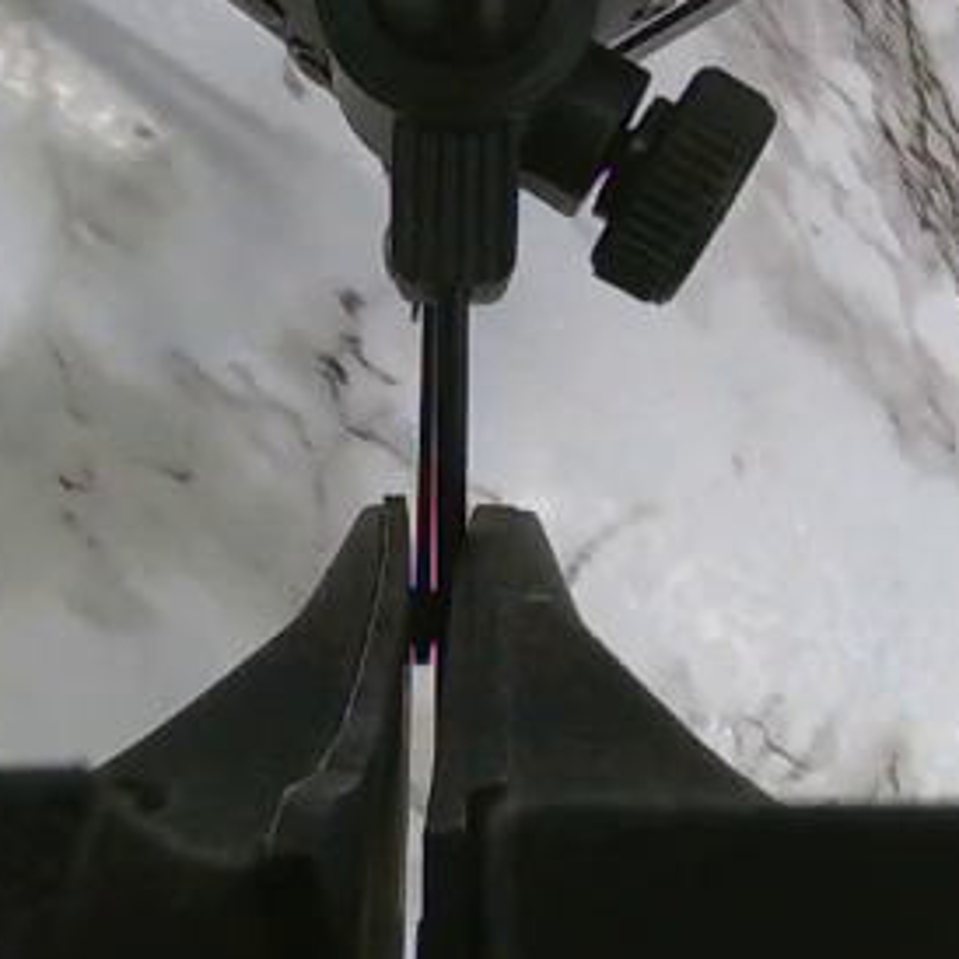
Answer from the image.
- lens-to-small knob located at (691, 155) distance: 14 centimeters
